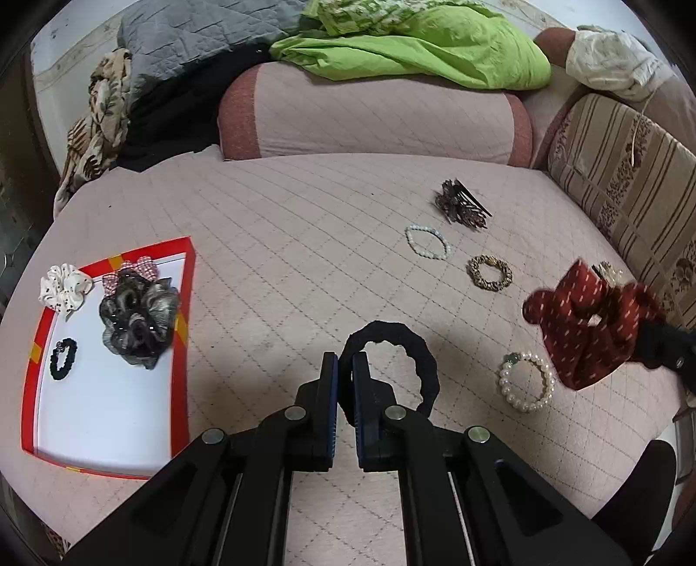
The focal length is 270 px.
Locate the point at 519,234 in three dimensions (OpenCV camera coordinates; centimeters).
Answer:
(27.5, -8.9, 35.3)

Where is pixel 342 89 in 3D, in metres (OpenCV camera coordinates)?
(-0.006, -0.419, 0.439)

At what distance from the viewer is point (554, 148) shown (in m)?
0.493

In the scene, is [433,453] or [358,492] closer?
[433,453]

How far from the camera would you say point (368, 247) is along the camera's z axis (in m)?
0.319

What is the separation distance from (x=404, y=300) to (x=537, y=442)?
20.2cm

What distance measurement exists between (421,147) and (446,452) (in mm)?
614

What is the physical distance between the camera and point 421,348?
0.134 metres

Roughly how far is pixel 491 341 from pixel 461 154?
0.503 m

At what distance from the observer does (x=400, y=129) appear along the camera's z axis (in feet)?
1.633

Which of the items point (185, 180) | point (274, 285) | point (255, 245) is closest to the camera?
point (274, 285)

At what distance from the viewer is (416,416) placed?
3.06 inches

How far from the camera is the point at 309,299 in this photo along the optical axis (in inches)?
10.52

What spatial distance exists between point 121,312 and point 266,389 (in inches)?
5.92

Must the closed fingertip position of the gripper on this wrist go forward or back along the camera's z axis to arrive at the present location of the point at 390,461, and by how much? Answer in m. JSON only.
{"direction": "back", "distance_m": 0.064}

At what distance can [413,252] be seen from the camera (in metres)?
0.319

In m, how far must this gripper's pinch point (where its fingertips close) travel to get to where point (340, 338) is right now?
0.111

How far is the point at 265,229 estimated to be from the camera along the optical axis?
333 mm

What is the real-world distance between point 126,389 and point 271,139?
1.713ft

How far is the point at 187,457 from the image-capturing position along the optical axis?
57mm

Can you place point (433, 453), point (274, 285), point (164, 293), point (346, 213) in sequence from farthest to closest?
point (346, 213)
point (274, 285)
point (164, 293)
point (433, 453)

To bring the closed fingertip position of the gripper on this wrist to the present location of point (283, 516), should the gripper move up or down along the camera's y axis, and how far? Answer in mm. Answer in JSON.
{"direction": "down", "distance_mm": 20}

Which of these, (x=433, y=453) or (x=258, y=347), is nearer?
(x=433, y=453)

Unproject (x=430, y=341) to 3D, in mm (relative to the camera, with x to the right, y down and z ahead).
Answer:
(81, 48, 243)

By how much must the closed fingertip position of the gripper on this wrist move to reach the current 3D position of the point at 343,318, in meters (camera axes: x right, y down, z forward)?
(-0.001, -0.009, 0.125)

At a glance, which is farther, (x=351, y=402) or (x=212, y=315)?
(x=212, y=315)

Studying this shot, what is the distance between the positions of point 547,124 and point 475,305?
671 mm
